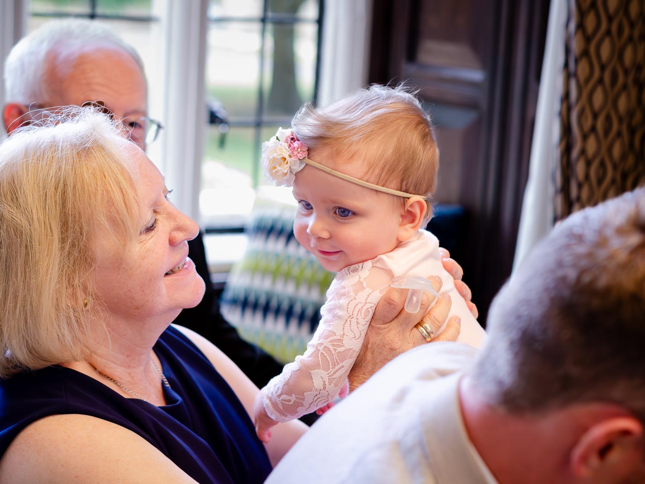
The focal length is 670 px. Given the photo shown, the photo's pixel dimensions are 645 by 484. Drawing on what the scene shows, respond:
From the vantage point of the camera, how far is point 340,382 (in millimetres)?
1388

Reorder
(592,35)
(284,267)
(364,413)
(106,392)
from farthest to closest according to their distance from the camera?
(284,267) > (592,35) > (106,392) > (364,413)

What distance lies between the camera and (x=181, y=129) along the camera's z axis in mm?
3562

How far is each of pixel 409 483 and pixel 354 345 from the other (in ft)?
2.06

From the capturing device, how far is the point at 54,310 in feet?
4.17

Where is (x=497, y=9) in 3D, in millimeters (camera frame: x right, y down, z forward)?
(818, -1083, 3147)

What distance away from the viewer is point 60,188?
1277 mm

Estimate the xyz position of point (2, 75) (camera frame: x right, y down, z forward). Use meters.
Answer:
(-1.50, -0.78, 3.16)

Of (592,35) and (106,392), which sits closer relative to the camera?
(106,392)

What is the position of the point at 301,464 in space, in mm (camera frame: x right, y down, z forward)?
(-26, 279, 848)

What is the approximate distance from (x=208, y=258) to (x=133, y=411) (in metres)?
2.41

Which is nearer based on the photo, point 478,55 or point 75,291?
point 75,291

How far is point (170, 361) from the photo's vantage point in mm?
1633

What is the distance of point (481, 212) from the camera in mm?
3350

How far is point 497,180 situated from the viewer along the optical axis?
10.7 feet

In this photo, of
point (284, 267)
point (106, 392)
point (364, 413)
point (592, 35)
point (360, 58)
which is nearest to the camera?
point (364, 413)

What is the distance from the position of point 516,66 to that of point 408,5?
0.89m

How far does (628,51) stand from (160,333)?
2.31 metres

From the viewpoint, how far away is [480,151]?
3.33 meters

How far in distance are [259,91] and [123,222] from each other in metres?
2.71

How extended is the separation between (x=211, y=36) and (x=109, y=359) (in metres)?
2.65

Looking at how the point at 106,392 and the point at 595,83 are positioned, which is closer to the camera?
the point at 106,392

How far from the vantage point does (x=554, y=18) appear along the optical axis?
2745 mm
